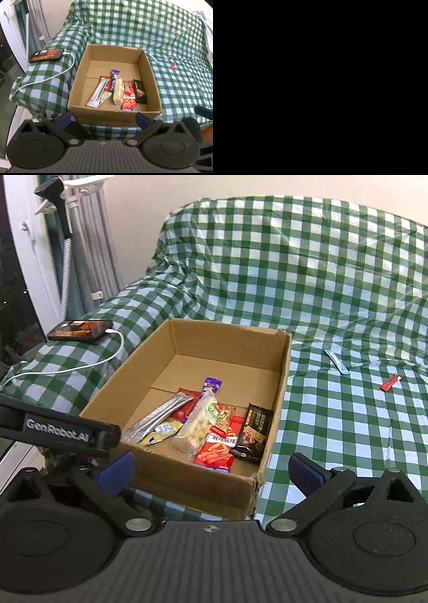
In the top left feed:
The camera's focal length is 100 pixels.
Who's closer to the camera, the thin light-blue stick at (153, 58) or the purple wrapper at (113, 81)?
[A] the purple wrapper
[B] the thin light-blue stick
A

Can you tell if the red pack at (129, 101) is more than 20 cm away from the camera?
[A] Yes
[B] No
A

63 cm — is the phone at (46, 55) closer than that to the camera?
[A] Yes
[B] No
A

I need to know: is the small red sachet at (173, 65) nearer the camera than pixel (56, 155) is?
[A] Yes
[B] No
B

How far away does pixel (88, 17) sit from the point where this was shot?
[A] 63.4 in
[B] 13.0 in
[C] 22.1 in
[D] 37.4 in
C

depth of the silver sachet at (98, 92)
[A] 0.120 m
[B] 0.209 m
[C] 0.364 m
C

